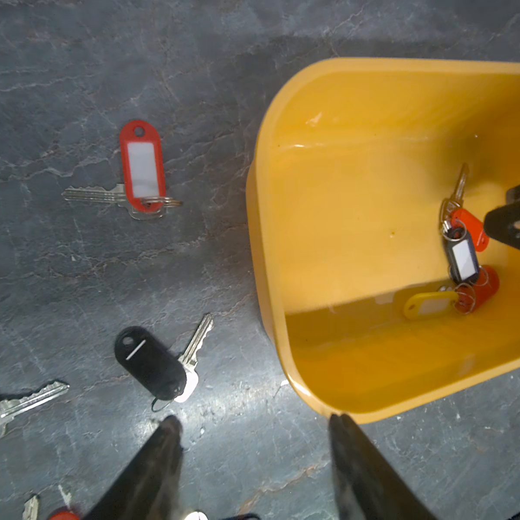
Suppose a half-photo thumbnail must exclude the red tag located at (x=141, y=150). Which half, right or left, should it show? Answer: right
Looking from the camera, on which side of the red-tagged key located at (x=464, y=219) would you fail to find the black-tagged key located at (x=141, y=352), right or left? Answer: right
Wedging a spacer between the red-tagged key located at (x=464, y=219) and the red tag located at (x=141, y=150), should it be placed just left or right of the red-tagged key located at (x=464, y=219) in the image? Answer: left
